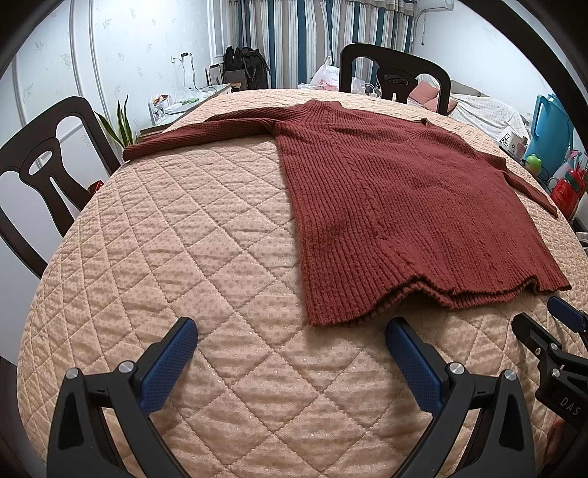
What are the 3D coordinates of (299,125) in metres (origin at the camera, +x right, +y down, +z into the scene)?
(0.012, -0.158, 0.249)

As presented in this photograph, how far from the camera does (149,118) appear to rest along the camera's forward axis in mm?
1315

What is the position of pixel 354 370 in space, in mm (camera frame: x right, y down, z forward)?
(31, 56, 94)

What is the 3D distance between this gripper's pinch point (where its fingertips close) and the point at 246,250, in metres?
0.047

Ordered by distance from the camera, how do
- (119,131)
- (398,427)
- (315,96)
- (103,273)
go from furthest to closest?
(119,131) → (315,96) → (103,273) → (398,427)

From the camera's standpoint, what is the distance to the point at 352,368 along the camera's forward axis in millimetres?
95

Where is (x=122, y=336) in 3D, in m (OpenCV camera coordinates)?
(-0.099, 0.049, 0.101)

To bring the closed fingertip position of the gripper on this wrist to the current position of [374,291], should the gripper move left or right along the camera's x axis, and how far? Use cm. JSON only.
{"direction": "right", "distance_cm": 4.2}

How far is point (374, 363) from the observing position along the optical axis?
0.096 meters

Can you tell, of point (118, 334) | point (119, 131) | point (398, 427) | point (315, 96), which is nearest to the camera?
point (398, 427)

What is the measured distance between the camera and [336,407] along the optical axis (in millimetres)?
83

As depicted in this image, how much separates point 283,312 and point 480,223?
19.1cm

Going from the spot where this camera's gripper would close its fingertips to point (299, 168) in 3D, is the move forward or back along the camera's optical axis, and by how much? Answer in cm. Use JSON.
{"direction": "forward", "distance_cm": 6.1}

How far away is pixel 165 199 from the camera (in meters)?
0.178

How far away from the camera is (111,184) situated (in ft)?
0.678

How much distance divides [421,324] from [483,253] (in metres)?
0.088

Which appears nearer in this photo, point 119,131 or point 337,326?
point 337,326

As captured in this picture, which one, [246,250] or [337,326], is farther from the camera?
[246,250]

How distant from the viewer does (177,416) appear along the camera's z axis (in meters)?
0.078

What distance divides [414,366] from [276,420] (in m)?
0.064

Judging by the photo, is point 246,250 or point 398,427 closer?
point 398,427

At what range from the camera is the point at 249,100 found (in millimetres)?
394

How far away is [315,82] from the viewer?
121.8cm

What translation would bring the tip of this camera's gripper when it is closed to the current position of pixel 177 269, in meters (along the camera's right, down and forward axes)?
(-0.071, -0.024, 0.001)

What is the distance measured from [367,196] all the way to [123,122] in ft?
5.364

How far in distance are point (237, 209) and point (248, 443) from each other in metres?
0.150

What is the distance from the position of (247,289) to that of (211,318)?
2.6cm
